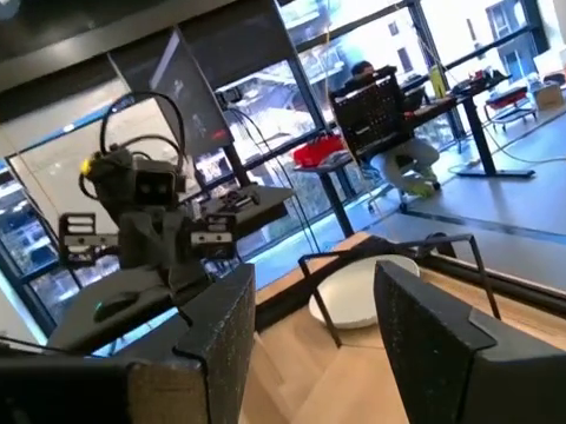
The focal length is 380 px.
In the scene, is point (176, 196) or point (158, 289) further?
point (158, 289)

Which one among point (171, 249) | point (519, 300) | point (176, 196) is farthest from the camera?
point (519, 300)

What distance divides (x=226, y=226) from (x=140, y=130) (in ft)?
9.657

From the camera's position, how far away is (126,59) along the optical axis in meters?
3.174

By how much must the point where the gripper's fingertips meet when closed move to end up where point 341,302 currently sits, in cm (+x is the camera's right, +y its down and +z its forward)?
(9.4, 14.2, 57.3)

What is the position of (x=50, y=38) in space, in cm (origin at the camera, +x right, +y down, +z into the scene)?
(-181.8, -135.6, 294.1)

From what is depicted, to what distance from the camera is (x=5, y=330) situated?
296.0 cm

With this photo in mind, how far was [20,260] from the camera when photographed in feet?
10.348

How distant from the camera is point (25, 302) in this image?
318.5 centimetres

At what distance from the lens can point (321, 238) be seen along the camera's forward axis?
11.412ft

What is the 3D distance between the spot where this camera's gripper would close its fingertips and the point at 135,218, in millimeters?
319

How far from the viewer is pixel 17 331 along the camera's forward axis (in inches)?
118.86

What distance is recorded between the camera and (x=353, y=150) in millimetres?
2556

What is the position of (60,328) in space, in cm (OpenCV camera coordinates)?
(-62.0, 32.3, 105.2)

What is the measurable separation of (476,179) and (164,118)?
2.774 metres

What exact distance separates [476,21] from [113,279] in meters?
4.392

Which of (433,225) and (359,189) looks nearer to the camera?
(433,225)

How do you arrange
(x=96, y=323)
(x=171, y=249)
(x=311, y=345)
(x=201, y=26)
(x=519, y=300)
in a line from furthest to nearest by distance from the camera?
(x=201, y=26), (x=96, y=323), (x=311, y=345), (x=519, y=300), (x=171, y=249)

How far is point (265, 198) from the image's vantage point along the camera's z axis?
113.1cm

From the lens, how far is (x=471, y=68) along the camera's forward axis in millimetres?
4085

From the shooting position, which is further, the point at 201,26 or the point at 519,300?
the point at 201,26

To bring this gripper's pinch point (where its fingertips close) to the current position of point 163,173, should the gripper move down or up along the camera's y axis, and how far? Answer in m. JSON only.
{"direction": "up", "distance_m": 0.061}

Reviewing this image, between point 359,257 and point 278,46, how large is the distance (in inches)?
127.45

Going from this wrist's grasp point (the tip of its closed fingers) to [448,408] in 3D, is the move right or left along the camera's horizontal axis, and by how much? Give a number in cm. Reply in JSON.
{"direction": "right", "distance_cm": 2.0}

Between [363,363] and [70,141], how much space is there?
3263 mm

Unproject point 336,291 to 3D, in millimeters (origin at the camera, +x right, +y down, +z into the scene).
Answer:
(100, 148, 715)

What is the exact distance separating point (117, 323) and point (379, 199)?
10.308 ft
